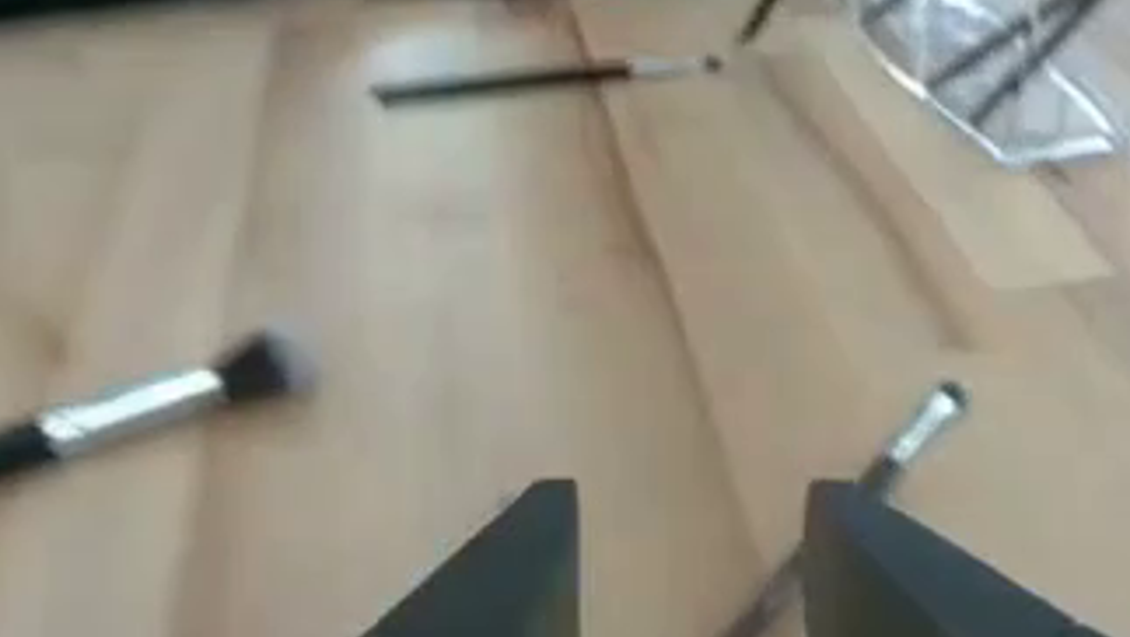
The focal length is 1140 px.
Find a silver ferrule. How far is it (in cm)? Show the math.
Pixel: (92, 421)
Opposite edges: (46, 437), (220, 384)
Apparent size = sqrt((220 - 46)**2 + (437 - 384)**2) = 182 px
Actual size ~ 4.7 cm
Distance = focal length * actual size / apparent size = 1140 * 4.7 / 182 = 29.4 cm
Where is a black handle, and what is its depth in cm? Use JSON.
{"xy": [8, 449], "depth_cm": 30.0}
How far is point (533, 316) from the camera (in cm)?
34.5
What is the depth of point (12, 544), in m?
0.28
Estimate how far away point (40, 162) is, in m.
0.44
